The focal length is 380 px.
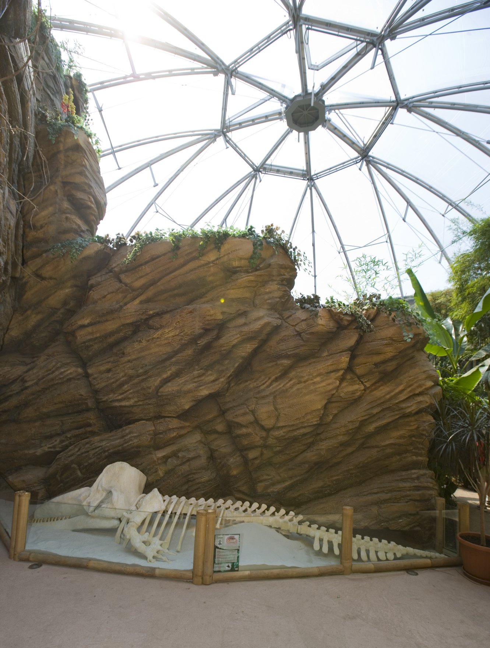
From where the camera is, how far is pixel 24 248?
36.8 ft

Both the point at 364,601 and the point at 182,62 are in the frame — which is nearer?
the point at 364,601

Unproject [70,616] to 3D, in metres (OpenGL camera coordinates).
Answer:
(-2.17, -3.64, -4.70)

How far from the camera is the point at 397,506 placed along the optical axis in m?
8.70

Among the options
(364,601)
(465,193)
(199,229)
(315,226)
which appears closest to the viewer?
(364,601)

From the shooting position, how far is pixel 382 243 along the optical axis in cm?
1716

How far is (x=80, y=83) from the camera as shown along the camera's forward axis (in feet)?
42.8

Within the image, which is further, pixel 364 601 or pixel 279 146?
pixel 279 146

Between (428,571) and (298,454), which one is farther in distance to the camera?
(298,454)

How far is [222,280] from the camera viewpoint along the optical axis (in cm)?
1045

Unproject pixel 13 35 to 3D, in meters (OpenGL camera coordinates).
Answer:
(-4.57, 5.70, -7.46)

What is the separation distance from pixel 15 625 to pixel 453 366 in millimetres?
13007

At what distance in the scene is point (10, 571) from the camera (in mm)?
5754

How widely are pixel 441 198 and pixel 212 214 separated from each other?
9.46m

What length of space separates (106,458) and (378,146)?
1448 cm

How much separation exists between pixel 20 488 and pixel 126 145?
11.4m

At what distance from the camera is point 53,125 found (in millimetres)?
11492

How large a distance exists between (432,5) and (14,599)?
1579cm

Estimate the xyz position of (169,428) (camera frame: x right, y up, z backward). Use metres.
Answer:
(-1.88, -2.58, -9.38)

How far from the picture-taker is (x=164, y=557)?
6168 millimetres

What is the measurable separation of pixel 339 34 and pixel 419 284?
314 inches

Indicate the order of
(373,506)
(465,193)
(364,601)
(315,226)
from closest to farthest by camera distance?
(364,601)
(373,506)
(465,193)
(315,226)

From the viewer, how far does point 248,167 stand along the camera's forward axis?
635 inches
